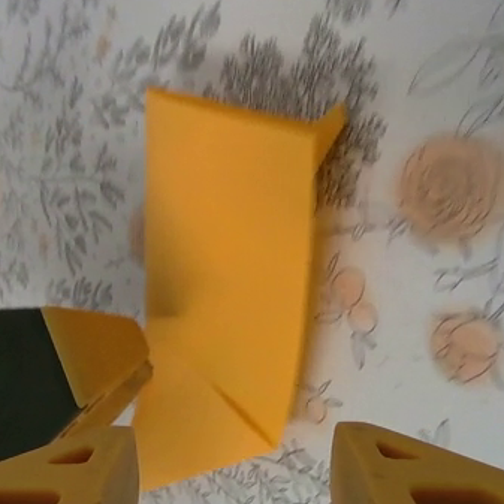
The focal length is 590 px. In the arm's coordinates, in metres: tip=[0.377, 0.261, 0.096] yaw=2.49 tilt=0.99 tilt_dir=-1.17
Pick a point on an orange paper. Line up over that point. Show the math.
Orange paper: pixel (232, 195)
Where the gripper would land: (494, 374)
Offset right in the image ≈ -0.085 m
Offset up in the image ≈ 0.046 m
Image right, in the arm's axes = (cos(yaw), sin(yaw)) = (cos(2.49), sin(2.49)) = (-0.795, 0.606)
Image up, in the arm's axes = (-sin(yaw), cos(yaw)) = (-0.606, -0.795)
Move = offset right × image right + offset up × image up = -0.085 × (-0.795, 0.606) + 0.046 × (-0.606, -0.795) = (0.040, -0.088) m
Goal = tip + move = (0.377, 0.261) + (0.040, -0.088) = (0.417, 0.173) m
Distance to move = √(0.040² + (-0.088)²) = 0.097 m
Lined up already (within 0.02 m)? 0.097 ≥ 0.02, so no
